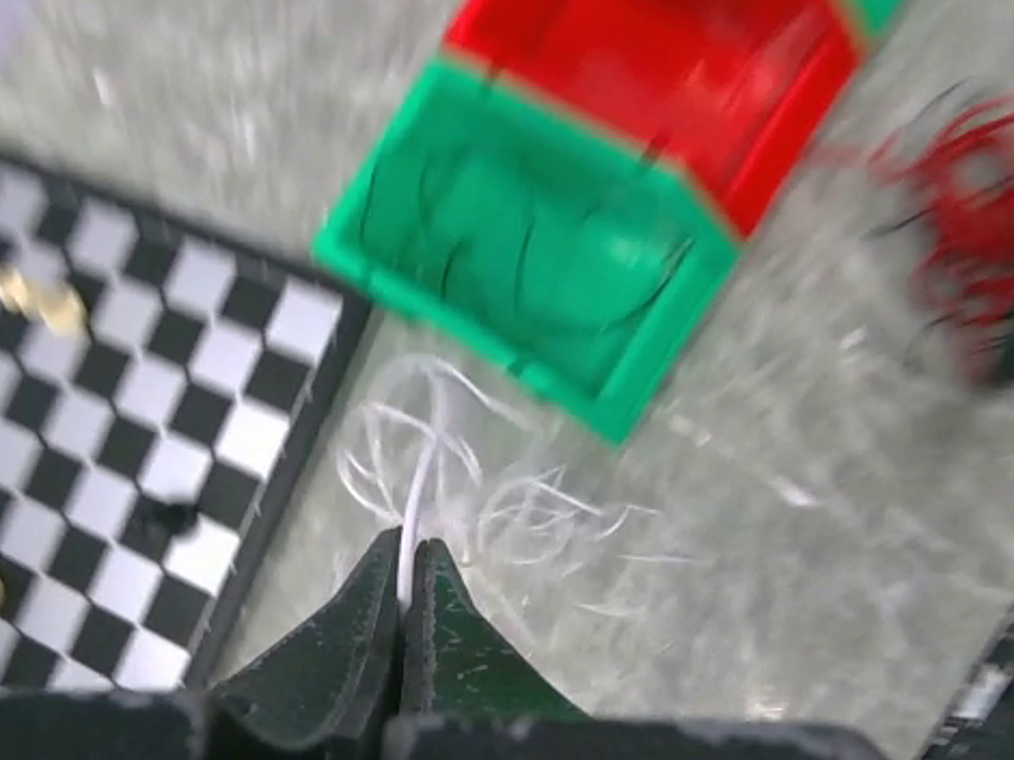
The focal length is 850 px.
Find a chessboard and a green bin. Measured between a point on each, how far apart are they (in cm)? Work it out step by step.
Chessboard: at (44, 428), depth: about 50.6 cm
Green bin: at (518, 255), depth: about 47.8 cm
Difference across the image: about 29.9 cm
Depth difference = 50.6 - 47.8 = 2.8 cm
Straight-line distance = sqrt(difference across the image^2 + depth difference^2) = sqrt(29.9^2 + 2.8^2) = 30.0 cm
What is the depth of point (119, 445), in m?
0.495
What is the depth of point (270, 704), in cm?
7.6
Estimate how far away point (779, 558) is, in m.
0.437
